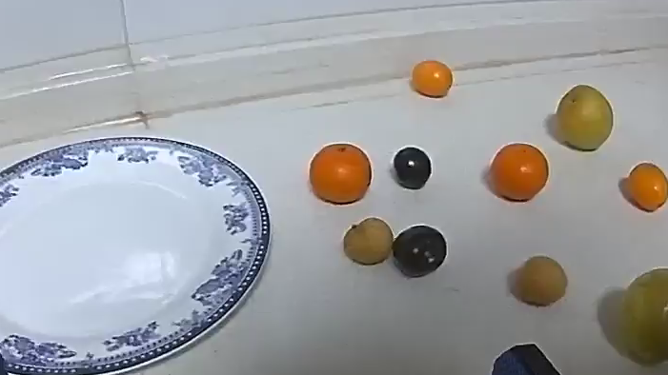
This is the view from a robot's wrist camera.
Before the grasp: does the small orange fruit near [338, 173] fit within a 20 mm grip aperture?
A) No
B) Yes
A
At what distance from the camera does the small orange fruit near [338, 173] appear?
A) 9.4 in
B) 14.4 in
B
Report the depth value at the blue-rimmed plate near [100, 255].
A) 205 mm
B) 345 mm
B
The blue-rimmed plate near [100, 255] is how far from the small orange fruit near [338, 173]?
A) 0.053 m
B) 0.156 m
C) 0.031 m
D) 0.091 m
B
